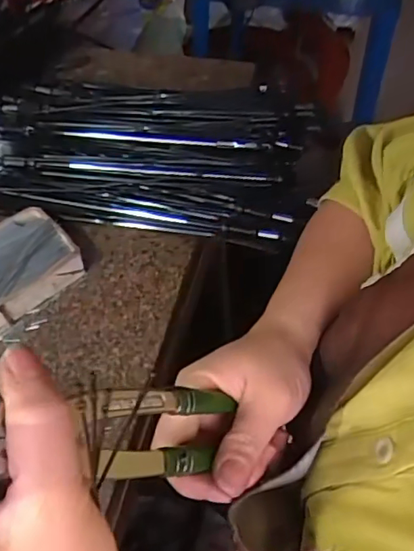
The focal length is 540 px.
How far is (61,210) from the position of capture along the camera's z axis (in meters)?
0.558

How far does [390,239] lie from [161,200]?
0.271 meters

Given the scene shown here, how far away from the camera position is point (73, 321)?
502 millimetres

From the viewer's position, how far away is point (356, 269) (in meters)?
0.355

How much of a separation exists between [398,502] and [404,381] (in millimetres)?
52

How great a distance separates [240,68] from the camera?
0.727 metres

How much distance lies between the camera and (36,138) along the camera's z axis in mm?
569

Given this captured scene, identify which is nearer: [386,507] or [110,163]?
[386,507]

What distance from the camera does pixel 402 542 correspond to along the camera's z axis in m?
0.221

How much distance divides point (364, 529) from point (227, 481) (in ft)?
0.206

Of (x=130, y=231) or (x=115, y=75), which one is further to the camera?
(x=115, y=75)

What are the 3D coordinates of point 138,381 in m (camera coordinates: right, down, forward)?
(-0.059, 0.092, 0.465)

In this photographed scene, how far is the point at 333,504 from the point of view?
26.5 cm

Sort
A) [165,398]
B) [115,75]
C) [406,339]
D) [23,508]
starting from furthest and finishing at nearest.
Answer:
[115,75] → [406,339] → [165,398] → [23,508]

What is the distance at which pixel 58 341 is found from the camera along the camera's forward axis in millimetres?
492

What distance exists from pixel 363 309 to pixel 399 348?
1.39 inches

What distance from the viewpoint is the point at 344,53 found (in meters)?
1.564

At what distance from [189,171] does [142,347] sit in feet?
0.616

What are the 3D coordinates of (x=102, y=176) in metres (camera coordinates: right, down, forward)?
(-0.110, -0.104, 0.562)

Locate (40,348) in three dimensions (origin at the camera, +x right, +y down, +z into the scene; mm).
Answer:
(-150, 66, 486)

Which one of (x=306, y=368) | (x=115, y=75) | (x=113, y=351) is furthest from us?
(x=115, y=75)

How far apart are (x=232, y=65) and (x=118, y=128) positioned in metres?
0.244

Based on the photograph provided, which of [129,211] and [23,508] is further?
[129,211]
